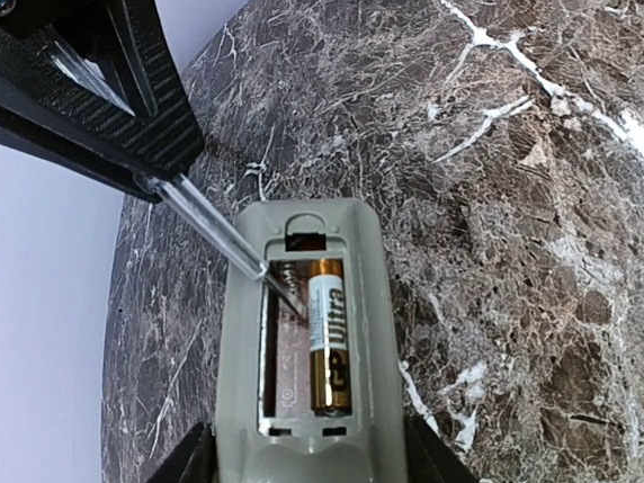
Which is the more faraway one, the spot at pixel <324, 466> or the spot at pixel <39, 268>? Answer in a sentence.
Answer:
Of the spot at pixel <324, 466> and the spot at pixel <39, 268>, the one sitting further away is the spot at pixel <39, 268>.
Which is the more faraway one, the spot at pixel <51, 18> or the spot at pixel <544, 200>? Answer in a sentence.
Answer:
Of the spot at pixel <51, 18> and the spot at pixel <544, 200>, the one sitting further away is the spot at pixel <544, 200>.
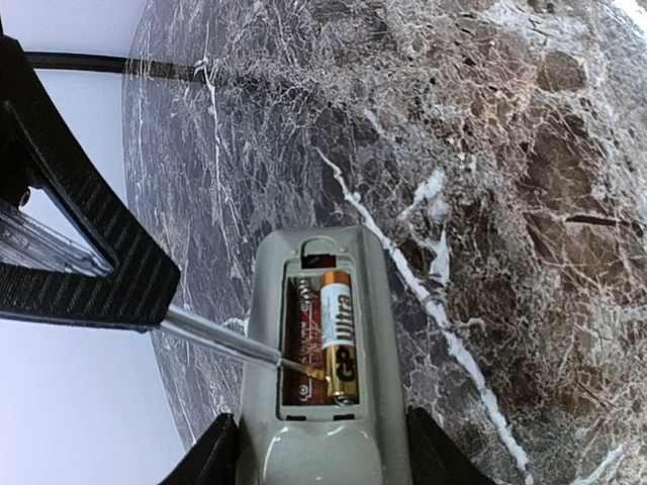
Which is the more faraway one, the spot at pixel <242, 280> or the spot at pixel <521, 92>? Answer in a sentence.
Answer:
Of the spot at pixel <242, 280> and the spot at pixel <521, 92>, the one sitting further away is the spot at pixel <242, 280>.
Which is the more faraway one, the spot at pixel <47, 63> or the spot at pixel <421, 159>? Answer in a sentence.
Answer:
Of the spot at pixel <47, 63> and the spot at pixel <421, 159>, the one sitting further away is the spot at pixel <47, 63>.
